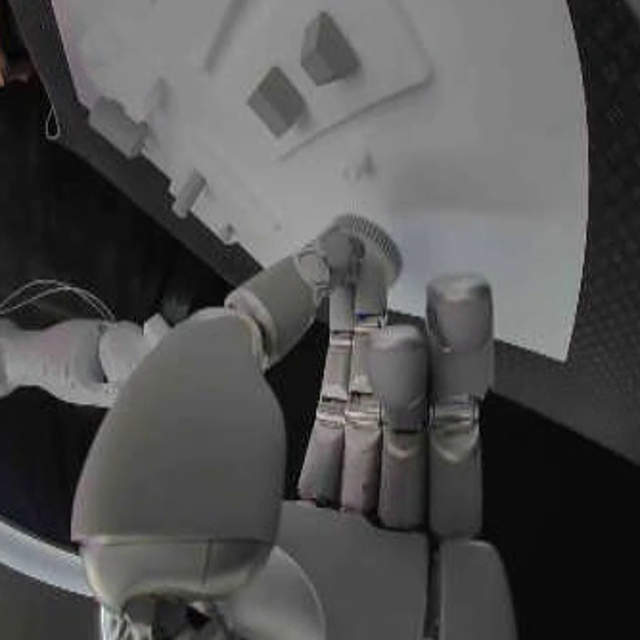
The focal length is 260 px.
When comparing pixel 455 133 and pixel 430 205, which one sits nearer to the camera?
pixel 455 133

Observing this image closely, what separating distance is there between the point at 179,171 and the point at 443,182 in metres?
0.25

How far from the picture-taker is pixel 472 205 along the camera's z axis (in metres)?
0.11

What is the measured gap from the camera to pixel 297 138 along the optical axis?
13.4 cm

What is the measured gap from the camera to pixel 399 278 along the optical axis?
20.8cm

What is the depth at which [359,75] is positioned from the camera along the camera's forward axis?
0.285ft

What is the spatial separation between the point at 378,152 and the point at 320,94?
0.04 meters

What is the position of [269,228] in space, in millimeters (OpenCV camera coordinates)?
(-51, -75, 257)

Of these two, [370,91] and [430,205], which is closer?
[370,91]

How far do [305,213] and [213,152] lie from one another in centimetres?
8.7

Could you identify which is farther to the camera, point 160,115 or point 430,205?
point 160,115

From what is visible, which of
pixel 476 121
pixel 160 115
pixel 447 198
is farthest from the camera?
pixel 160 115

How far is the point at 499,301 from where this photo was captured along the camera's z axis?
0.15 meters

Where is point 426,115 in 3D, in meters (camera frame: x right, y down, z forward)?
(0.045, -0.068, 0.092)

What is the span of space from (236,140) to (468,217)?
0.502 feet

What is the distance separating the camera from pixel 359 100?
0.318ft

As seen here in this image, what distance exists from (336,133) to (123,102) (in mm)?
197

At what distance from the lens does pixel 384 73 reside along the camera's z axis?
82mm

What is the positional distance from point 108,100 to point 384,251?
0.27 metres

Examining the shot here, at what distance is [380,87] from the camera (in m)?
0.09

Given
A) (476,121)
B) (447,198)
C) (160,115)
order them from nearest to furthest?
(476,121) < (447,198) < (160,115)

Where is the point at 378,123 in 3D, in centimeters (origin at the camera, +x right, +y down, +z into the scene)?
(2.8, -7.3, 10.8)

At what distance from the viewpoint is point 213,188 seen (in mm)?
221
